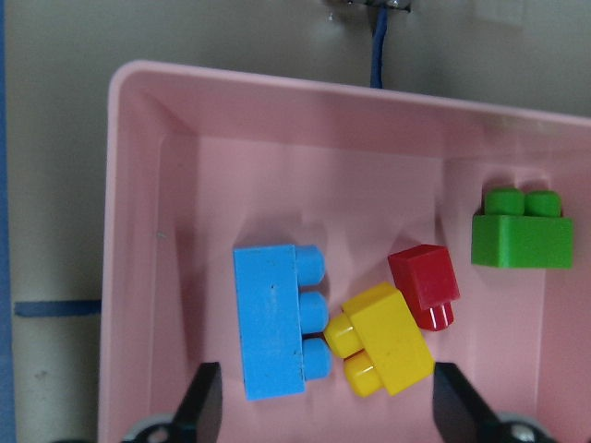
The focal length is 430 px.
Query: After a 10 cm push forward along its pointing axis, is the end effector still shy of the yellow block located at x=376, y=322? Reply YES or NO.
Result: YES
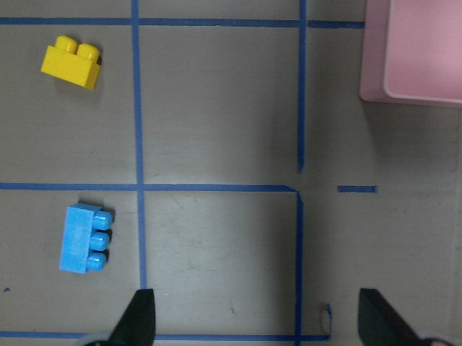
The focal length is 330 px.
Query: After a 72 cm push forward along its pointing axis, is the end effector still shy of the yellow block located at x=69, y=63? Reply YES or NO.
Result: NO
